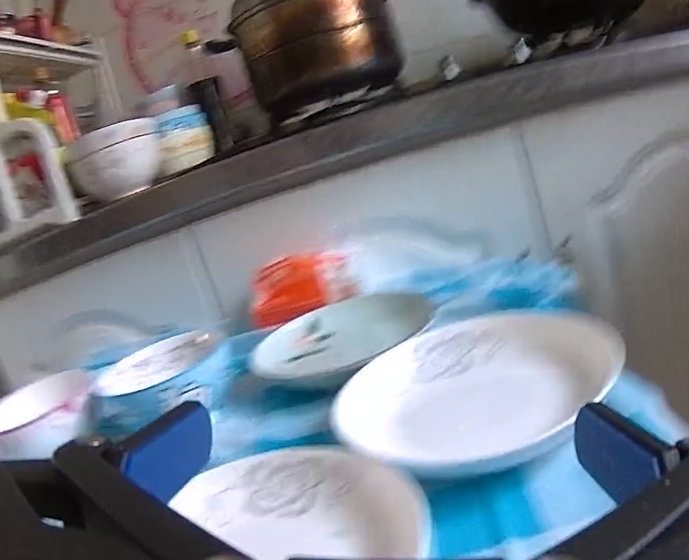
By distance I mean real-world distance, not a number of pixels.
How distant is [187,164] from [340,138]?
29.5 cm

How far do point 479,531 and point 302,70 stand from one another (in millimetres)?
664

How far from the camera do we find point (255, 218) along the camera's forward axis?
2.097 feet

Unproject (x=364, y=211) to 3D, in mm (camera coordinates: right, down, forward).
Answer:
(22, -77, 629)

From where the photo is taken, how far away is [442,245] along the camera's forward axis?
24.91 inches

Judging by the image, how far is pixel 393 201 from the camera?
2.043ft

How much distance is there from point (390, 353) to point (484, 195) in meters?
0.29

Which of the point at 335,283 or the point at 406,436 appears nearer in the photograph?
the point at 406,436

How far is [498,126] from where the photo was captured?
590 millimetres

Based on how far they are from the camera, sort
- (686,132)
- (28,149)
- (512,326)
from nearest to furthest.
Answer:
(512,326) < (686,132) < (28,149)

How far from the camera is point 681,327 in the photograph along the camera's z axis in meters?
0.64

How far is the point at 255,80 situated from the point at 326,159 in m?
0.29

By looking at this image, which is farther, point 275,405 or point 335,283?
point 335,283

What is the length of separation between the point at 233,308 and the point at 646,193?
1.712 ft

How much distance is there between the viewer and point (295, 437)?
380mm

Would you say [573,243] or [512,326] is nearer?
[512,326]

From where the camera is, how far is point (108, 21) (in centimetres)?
108.0

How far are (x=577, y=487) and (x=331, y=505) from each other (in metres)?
0.12

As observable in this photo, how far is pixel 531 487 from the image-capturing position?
254mm

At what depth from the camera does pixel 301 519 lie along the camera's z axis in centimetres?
26.3

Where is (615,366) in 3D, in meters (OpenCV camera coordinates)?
(0.147, 0.048, 0.276)

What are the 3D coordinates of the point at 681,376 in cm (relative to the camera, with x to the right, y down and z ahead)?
(45.7, 13.5, 65.6)

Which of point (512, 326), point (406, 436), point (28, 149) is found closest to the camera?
point (406, 436)
